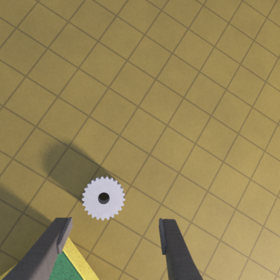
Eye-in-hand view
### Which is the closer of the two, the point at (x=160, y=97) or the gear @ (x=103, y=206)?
gear @ (x=103, y=206)

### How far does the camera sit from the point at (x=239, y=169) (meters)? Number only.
0.24

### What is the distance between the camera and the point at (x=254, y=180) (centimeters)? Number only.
24

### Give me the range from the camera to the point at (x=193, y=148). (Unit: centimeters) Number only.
24

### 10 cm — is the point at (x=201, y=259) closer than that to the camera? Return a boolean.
false

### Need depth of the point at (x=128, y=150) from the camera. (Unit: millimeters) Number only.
226

